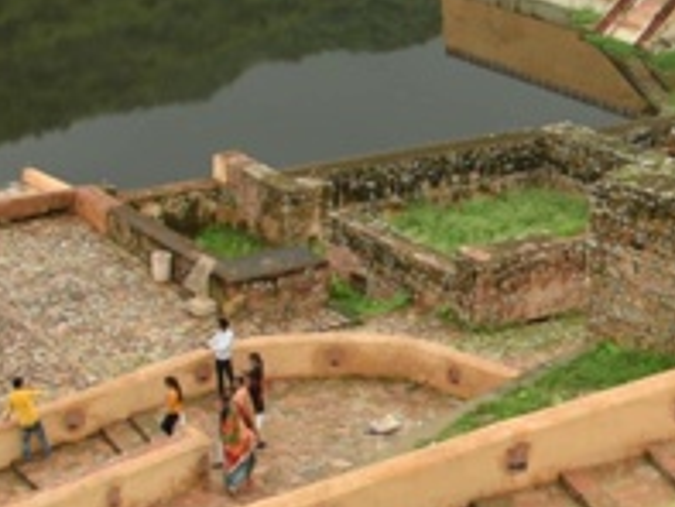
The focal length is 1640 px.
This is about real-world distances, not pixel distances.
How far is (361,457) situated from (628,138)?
8562mm

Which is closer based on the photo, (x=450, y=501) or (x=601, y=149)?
(x=450, y=501)

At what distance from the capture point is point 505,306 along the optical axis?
1706 cm

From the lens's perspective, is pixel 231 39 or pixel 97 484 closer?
pixel 97 484

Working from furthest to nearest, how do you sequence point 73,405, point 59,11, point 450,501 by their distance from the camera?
point 59,11 > point 73,405 > point 450,501

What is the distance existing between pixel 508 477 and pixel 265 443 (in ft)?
14.8

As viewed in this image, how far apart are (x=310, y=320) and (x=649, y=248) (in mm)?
6083

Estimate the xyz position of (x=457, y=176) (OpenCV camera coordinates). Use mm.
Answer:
(1498, -965, 20625)

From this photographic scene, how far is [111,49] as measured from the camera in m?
35.9

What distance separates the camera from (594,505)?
30.8ft

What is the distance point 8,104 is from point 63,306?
14.3m

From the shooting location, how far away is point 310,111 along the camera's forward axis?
3122 centimetres

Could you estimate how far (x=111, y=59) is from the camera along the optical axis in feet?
115

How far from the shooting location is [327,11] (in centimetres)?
3974

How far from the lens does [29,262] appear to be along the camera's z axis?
1979 centimetres

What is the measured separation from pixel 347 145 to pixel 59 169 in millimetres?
4773

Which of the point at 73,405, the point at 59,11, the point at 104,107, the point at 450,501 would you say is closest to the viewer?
the point at 450,501

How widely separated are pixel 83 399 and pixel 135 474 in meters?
2.37

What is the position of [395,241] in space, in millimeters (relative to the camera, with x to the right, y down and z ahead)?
(648, -133, 18287)

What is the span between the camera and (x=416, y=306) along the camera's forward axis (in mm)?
17747

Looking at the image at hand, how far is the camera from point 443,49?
36.4 meters

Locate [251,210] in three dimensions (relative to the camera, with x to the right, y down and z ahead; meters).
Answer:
(-1.02, -0.53, 20.45)

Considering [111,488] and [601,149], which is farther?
[601,149]
